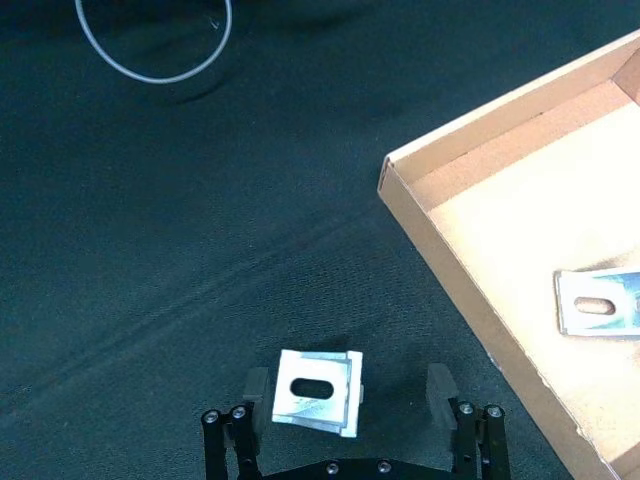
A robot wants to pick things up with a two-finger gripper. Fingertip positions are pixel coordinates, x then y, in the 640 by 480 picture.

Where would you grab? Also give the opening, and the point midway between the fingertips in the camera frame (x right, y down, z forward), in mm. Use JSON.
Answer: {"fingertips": [[304, 388], [375, 396]], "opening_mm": 36, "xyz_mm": [10, 75, 194]}

